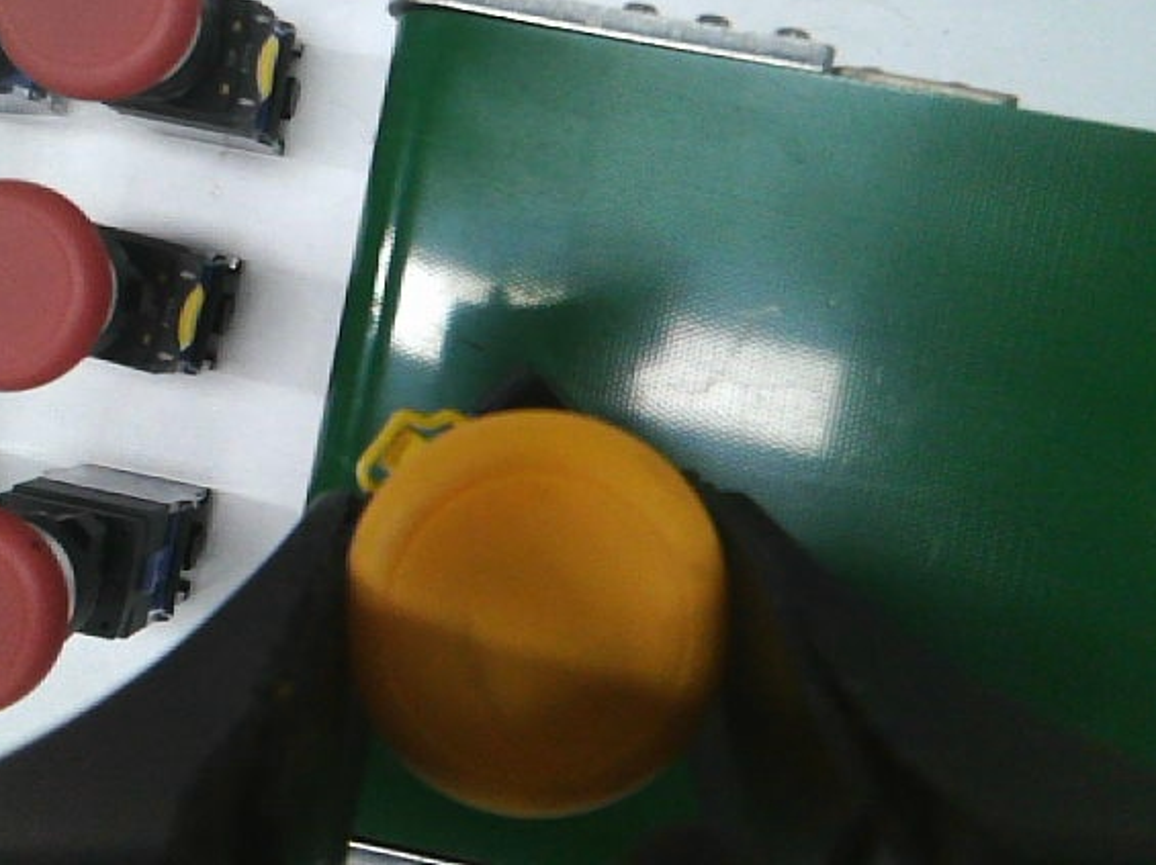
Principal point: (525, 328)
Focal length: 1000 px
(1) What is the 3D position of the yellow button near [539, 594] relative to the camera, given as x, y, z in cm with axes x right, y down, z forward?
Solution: (0.1, 2.6, 10.0)
